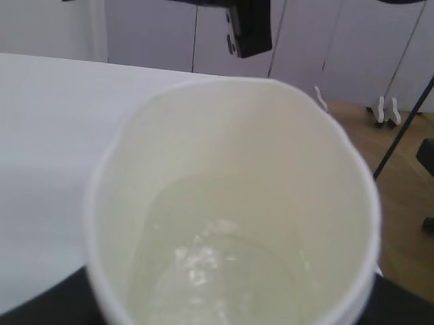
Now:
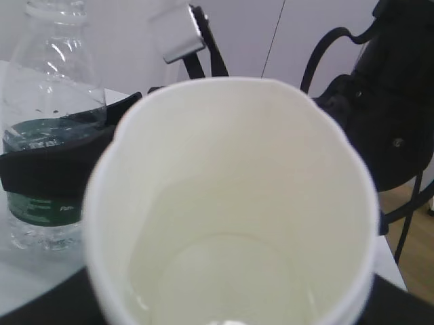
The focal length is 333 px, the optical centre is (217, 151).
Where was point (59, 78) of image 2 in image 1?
out of view
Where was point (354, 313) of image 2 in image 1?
on the gripper
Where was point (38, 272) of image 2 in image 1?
out of view
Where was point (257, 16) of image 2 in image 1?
out of view
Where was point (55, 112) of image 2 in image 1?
out of view
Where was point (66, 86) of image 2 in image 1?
out of view
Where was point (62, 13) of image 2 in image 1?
out of view
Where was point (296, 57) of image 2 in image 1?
out of view
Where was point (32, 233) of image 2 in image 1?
out of view
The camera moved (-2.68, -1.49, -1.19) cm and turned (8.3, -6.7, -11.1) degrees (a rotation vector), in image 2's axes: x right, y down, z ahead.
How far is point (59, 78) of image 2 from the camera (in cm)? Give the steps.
Same point in image 1: out of view, so can't triangulate
Depth: about 18.9 cm
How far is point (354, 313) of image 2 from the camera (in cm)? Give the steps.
Same point in image 1: it moves with the camera, so can't triangulate
Depth: about 6.3 cm
